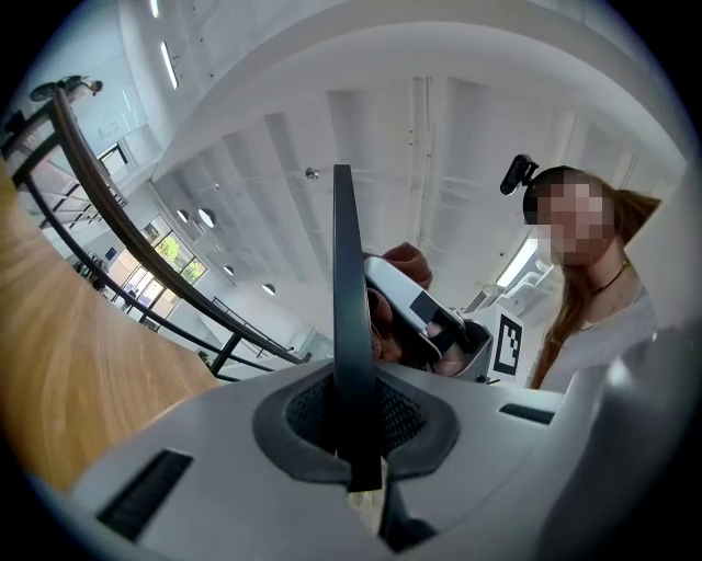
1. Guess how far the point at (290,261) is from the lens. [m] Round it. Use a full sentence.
The point at (290,261) appears at a camera distance of 5.7 m.
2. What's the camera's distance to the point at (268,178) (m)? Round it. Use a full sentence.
From the viewpoint of this photo, the point at (268,178) is 3.4 m away.
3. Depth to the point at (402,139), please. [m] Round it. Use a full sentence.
From the viewpoint of this photo, the point at (402,139) is 1.8 m away.
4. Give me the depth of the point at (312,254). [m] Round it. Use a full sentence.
The camera sees the point at (312,254) at a depth of 4.9 m.
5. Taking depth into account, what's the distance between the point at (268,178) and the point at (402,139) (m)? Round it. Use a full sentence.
In the real scene, the point at (268,178) and the point at (402,139) are separated by 3.1 m, point to point.
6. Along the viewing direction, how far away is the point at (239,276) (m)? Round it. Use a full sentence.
The point at (239,276) appears at a camera distance of 6.8 m.
